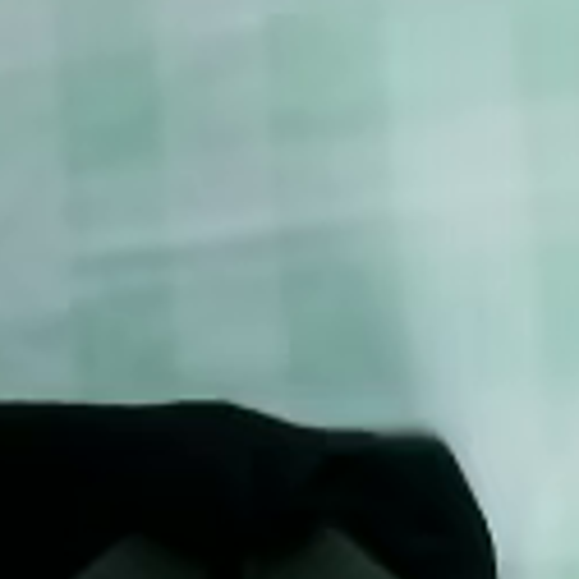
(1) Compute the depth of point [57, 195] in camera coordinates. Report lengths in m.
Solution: Roughly 0.383 m.
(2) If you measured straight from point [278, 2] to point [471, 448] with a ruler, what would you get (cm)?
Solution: Roughly 16.1 cm.
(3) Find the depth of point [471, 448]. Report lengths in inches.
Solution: Roughly 13.4 in.
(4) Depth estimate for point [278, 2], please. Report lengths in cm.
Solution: Roughly 35.7 cm.
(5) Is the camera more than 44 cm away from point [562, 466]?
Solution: No.
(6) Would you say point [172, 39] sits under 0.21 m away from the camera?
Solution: No.
